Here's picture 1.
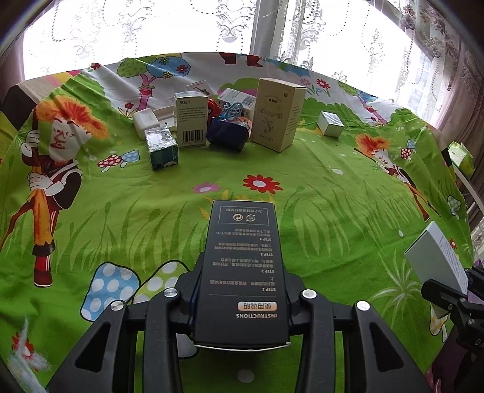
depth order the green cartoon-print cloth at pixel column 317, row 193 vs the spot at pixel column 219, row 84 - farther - the spot at pixel column 219, row 84
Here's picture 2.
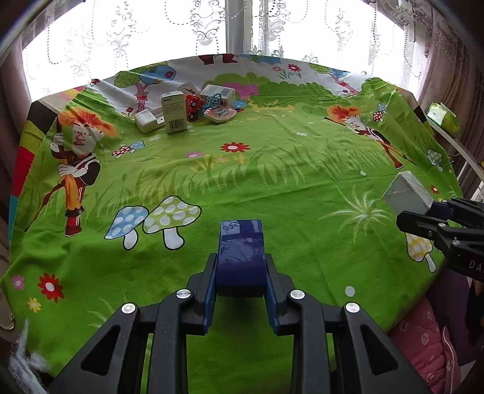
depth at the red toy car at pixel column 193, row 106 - 312 millimetres
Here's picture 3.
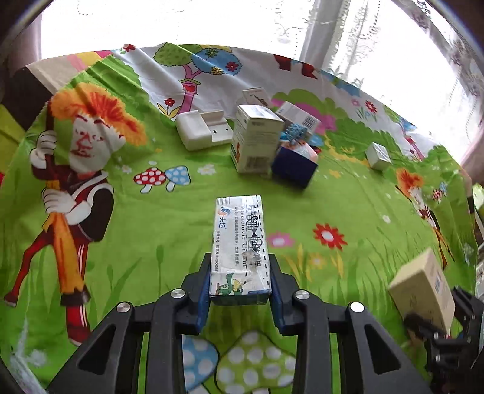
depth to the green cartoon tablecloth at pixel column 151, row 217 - 156 millimetres
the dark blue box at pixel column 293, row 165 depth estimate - 200 millimetres
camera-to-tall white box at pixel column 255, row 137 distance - 179 millimetres
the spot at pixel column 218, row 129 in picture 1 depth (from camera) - 223 millimetres
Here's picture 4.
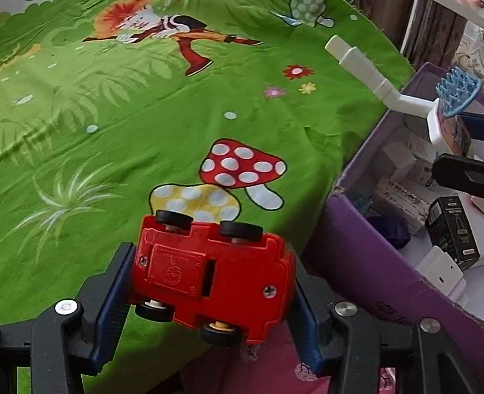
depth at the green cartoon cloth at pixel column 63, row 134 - 234 millimetres
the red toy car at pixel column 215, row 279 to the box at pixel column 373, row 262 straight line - 151 millimetres
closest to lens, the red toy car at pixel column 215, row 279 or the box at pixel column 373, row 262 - the red toy car
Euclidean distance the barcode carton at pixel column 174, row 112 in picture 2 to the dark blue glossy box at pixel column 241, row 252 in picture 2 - 277 millimetres
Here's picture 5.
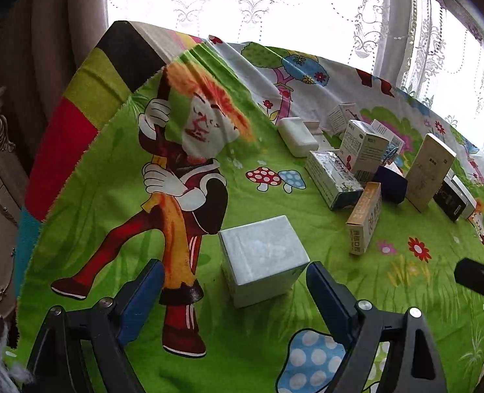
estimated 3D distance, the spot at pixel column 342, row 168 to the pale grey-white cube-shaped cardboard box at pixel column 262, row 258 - 154 millimetres
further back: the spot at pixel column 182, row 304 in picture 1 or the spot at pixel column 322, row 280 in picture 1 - the spot at pixel column 322, row 280 in picture 1
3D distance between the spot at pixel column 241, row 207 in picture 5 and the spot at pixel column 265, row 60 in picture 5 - 306 millimetres
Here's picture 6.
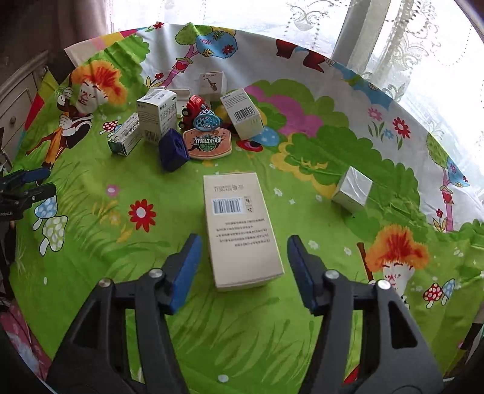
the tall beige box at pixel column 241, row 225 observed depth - 144 millimetres
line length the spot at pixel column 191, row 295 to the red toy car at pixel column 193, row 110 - 226 millimetres
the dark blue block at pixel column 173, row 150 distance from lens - 202 millimetres
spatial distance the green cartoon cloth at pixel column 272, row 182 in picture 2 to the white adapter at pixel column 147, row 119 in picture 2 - 279 millimetres
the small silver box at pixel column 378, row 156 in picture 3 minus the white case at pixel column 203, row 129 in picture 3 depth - 49 millimetres
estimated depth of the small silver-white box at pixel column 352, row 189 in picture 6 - 204 millimetres
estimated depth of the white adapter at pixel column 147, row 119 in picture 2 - 304 millimetres
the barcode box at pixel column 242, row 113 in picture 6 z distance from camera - 242 millimetres
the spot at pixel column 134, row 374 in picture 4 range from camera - 148 millimetres
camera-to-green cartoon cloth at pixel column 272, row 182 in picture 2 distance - 204 millimetres
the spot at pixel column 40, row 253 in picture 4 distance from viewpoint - 170 millimetres
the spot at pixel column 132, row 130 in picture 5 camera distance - 119 millimetres
